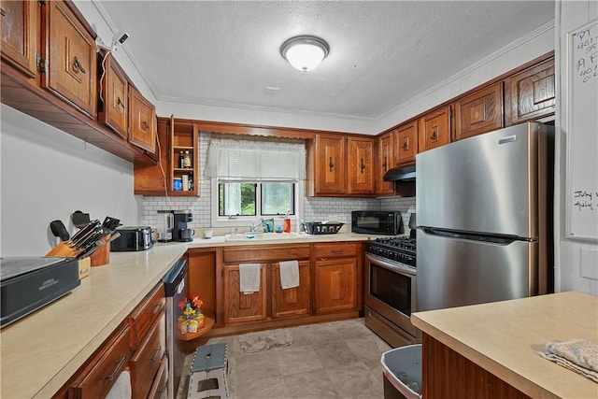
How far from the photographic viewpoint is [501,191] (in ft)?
4.69

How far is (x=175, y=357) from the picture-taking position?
1719mm

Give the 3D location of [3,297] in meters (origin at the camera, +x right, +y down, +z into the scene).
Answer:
(-0.84, 0.28, 0.77)

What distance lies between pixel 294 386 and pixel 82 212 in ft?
6.09

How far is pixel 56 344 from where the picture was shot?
724 mm

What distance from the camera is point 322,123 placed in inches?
139

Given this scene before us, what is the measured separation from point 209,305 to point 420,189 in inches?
86.6

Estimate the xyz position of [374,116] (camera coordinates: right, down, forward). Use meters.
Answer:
(1.01, -1.12, 3.64)

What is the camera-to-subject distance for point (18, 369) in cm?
61

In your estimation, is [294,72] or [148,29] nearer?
[148,29]

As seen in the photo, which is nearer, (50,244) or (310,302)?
(50,244)

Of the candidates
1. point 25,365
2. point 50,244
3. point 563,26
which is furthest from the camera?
point 50,244

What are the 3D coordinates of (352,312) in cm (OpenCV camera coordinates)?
(60, 126, 302)

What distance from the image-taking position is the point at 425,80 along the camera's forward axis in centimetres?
259

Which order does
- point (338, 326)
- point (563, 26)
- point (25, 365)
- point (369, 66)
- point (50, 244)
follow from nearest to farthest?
point (25, 365), point (563, 26), point (50, 244), point (369, 66), point (338, 326)

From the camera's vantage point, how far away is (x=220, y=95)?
116 inches

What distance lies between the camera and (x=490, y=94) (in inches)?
81.8

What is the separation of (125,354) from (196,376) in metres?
0.78

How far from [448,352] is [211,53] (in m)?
2.37

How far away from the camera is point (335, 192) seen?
11.3ft

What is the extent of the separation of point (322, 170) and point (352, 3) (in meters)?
1.97

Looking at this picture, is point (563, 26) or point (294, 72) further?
point (294, 72)

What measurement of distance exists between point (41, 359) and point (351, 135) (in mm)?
3379
